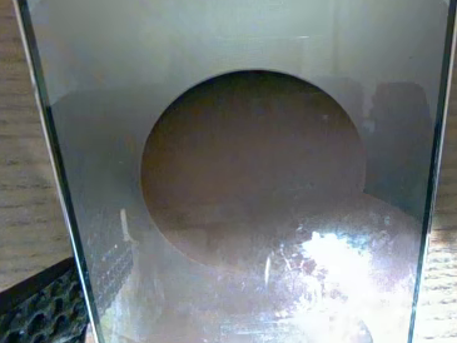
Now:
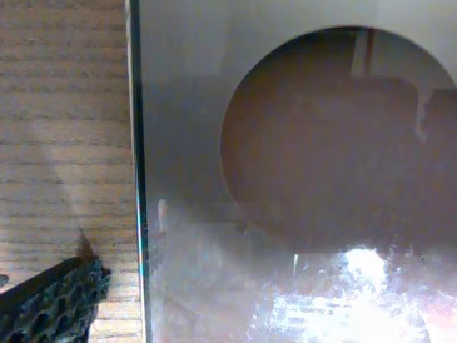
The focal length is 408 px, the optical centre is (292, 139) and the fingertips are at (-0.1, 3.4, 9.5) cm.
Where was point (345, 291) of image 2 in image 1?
[284, 304]
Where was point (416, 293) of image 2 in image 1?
[349, 296]
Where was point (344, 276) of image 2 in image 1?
[280, 289]
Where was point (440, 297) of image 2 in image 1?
[371, 296]
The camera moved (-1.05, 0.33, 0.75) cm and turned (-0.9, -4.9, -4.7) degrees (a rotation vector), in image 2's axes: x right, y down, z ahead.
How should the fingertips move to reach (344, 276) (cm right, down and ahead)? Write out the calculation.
Match in image 1: (280, 289)
Lens distortion: small
With the camera's turn undone = (280, 289) rotated by (0.9, 4.9, 4.7) degrees = (303, 282)
Disparity in x = 303 - 344 = -41 px
Pixels from centre = 303 - 292 = 11 px
Depth = (focal length * move right - pixels from centre * move ahead) / disparity = (408 * (-1.05) - 11 * 0.75) / (-41) = (-428.4 - 8.25) / (-41) = -436.65 / (-41) = 10.6 cm
Right of the camera = (x - centre x) * depth / focal length = (344 - 292) * 10.6 / 408 = 1.4 cm
Down from the camera = (y - centre y) * depth / focal length = (276 - 139) * 10.6 / 408 = 3.6 cm
Offset = (right, down, depth) - fingertips = (1.4, 3.6, 10.6) - (-0.1, 3.4, 9.5) = (1.5, 0.2, 1.1) cm
Is that point where the fingertips would close? maybe
